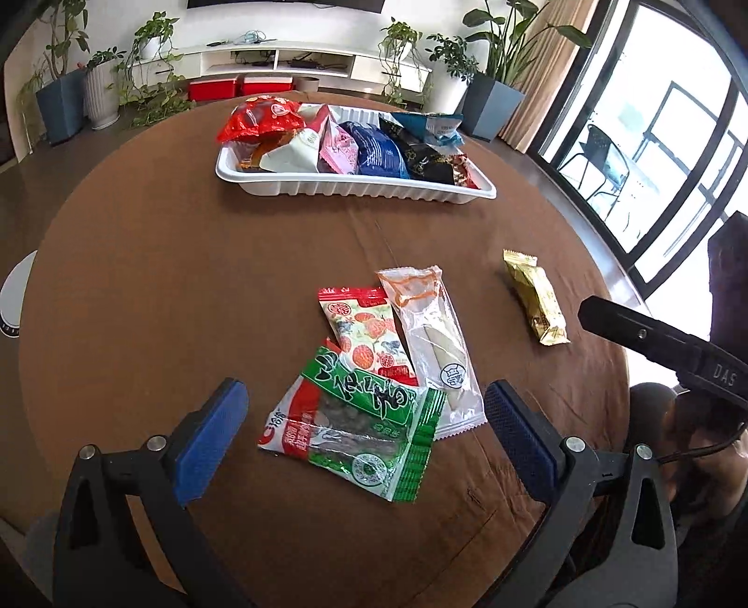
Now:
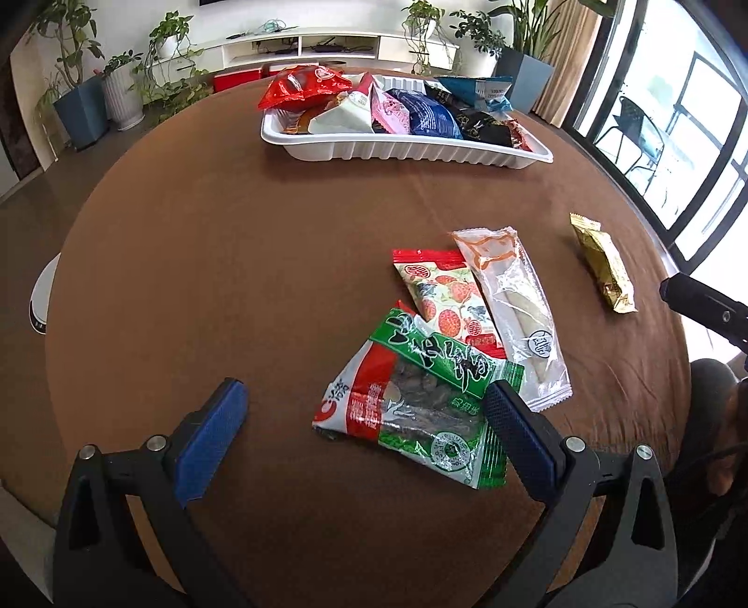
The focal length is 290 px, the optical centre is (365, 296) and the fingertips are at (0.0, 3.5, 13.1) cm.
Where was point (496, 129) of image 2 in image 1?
[440, 166]
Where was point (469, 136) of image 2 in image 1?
[414, 172]
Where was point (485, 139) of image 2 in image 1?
[428, 175]
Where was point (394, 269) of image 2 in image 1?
[320, 307]
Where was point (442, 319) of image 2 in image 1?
[356, 353]
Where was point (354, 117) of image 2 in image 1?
[302, 156]
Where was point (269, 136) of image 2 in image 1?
[222, 172]
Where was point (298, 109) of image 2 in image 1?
[254, 141]
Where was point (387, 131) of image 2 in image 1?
[332, 169]
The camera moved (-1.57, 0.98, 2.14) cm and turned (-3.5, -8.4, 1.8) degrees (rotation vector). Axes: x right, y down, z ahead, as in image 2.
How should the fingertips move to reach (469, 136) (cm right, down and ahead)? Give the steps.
Match in image 1: (414, 172)
Lens distortion: too large to triangulate
Depth ≈ 25.3 cm
Right of the camera ≈ 10.8 cm
Down from the camera ≈ -16.6 cm
From the fingertips = (right, down, depth) - fingertips = (10.8, -16.6, 25.3) - (0.0, 3.5, 13.1) = (10.8, -20.1, 12.2) cm
Between the fingers? no
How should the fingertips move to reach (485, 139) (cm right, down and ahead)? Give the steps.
Match in image 1: (428, 175)
Lens distortion: too large to triangulate
Depth ≈ 24.0 cm
Right of the camera ≈ 12.0 cm
Down from the camera ≈ -15.7 cm
From the fingertips = (right, down, depth) - fingertips = (12.0, -15.7, 24.0) - (0.0, 3.5, 13.1) = (12.0, -19.2, 10.9) cm
Between the fingers? no
